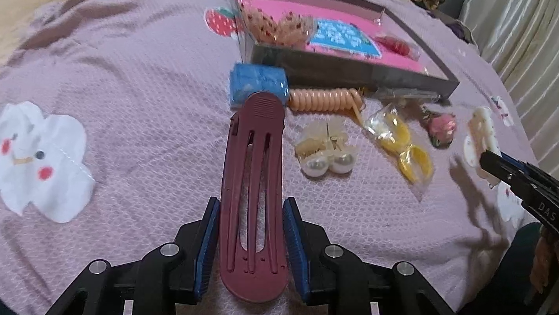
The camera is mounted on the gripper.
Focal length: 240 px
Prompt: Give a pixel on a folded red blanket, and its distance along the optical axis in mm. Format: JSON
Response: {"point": null, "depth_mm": null}

Prompt: Where in the image can you see the pearl clip? Format: JSON
Response: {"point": [323, 152]}

Prompt: Locate a long maroon hair clip and estimate the distance from the camera (mm). Format: JSON
Response: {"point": [253, 188], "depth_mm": 117}

